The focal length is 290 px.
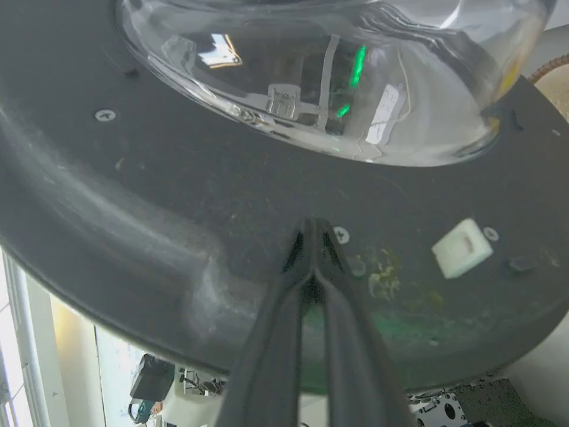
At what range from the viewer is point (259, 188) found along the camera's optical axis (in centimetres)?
12.6

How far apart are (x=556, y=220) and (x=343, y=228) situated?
0.415 ft

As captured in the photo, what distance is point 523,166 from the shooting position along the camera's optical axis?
162 millimetres

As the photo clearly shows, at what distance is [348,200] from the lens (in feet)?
0.426

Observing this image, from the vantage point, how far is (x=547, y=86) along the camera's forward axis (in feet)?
1.183

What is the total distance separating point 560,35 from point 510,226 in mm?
547

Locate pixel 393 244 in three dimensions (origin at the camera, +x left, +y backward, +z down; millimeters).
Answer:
(-47, -121, 13)

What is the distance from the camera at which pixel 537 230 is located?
14.0cm

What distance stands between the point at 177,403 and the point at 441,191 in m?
0.286

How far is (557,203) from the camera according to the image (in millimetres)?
152

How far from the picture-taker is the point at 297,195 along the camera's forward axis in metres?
0.127

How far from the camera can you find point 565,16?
390 millimetres

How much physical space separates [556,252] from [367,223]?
0.336 ft

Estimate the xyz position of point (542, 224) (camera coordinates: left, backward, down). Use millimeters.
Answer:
(-138, -143, 6)

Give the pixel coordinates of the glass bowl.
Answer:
(313, 71)

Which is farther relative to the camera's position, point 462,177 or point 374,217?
point 462,177
